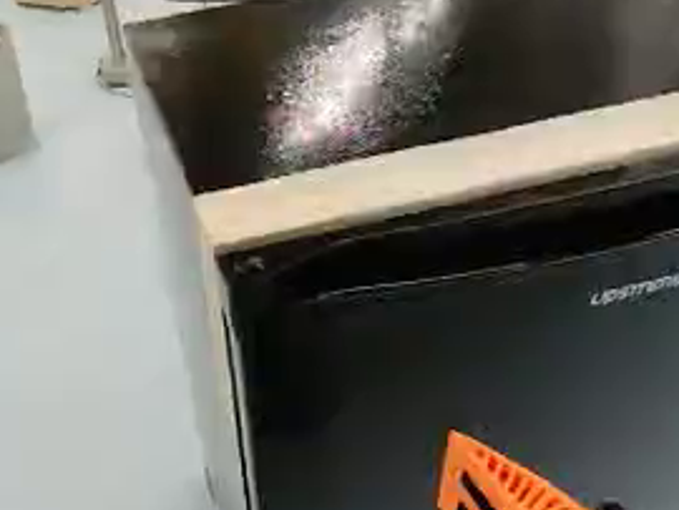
Prompt: Which one is closer to the lens, pixel (463,141) or pixel (126,433), in this image?
Response: pixel (463,141)

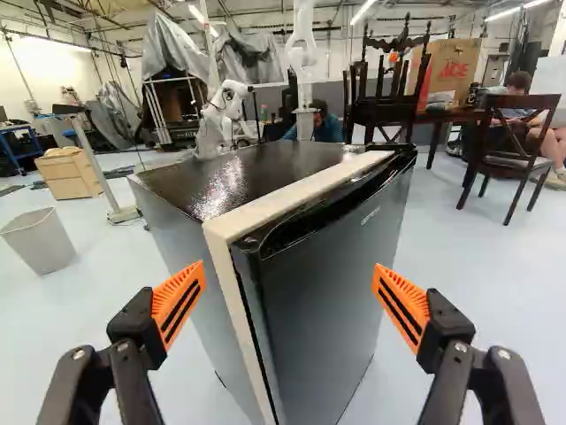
Prompt: Which one is closer to the lens, pixel (472,50) or pixel (244,19), in this image?
Response: pixel (472,50)

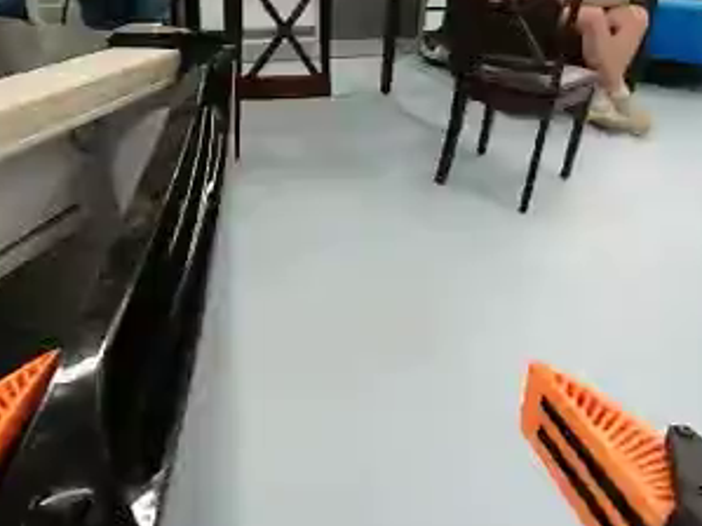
Prompt: Which one is closer to the lens, pixel (426,88) or pixel (517,186), in this image?
Response: pixel (517,186)

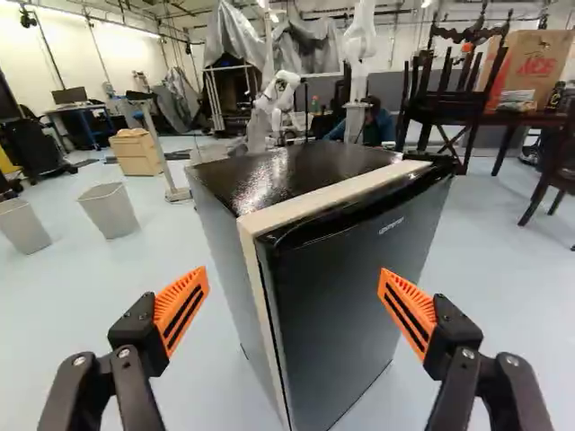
Prompt: Which one is closer to the lens, pixel (80,357) or pixel (233,118), in this image?
Response: pixel (80,357)

